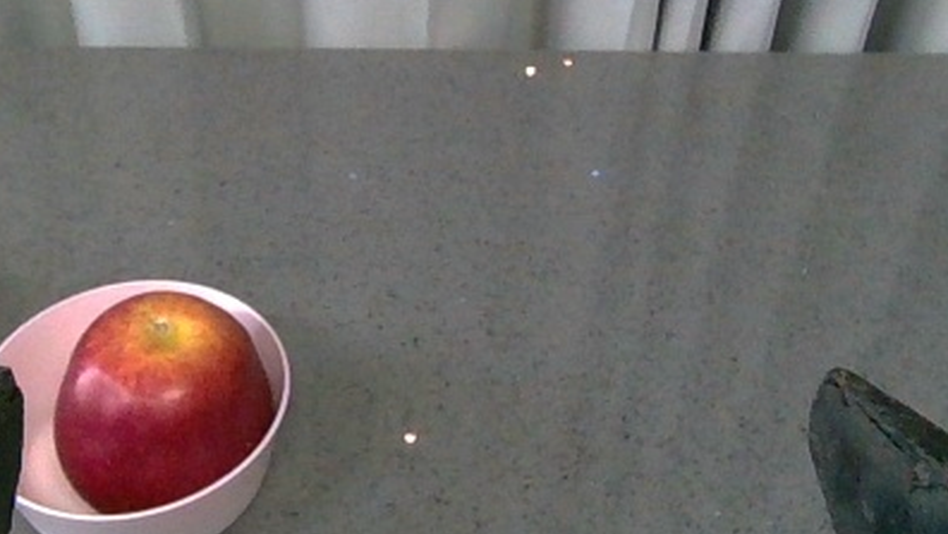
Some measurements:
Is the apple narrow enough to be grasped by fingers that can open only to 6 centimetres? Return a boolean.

False

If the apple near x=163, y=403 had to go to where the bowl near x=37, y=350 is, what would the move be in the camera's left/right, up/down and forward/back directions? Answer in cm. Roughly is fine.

left by 7; up by 1; forward by 6

